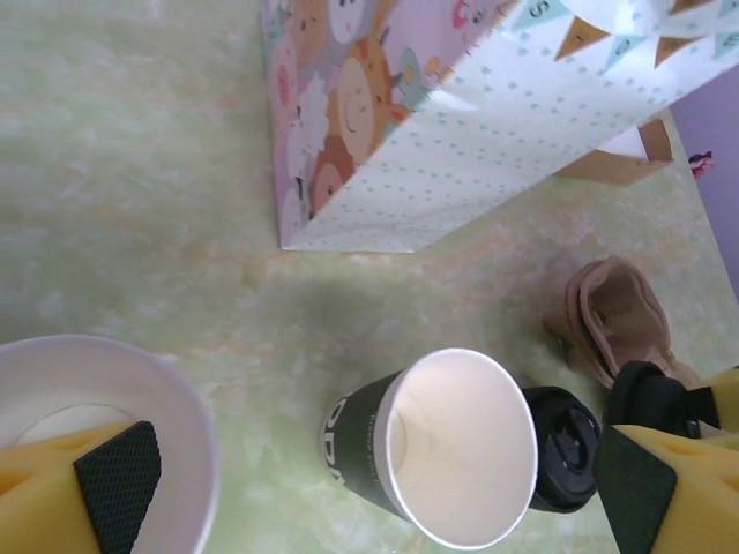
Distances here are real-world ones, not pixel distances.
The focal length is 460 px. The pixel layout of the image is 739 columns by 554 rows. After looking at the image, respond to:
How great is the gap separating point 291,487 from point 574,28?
0.879ft

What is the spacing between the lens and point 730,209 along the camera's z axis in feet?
2.214

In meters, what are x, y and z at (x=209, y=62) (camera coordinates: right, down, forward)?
(-0.117, -0.157, 0.330)

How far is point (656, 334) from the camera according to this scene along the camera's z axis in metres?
0.406

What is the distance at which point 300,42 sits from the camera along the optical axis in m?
0.276

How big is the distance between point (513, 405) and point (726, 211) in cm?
66.3

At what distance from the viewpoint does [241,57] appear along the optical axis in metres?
0.345

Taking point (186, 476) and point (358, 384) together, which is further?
point (358, 384)

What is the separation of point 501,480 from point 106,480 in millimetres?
203

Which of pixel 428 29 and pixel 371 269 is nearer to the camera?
pixel 428 29

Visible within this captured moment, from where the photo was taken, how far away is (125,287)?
0.855 ft

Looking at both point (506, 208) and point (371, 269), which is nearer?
point (371, 269)

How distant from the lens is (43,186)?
25.6 cm

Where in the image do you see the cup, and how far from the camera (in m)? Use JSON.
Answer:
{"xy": [456, 463], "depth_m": 0.264}

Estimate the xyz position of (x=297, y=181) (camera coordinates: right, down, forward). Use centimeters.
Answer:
(-4.6, -6.0, 28.9)

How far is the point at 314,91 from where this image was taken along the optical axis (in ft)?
0.845

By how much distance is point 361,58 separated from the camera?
20.8 cm

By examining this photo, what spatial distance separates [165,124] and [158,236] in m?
0.080
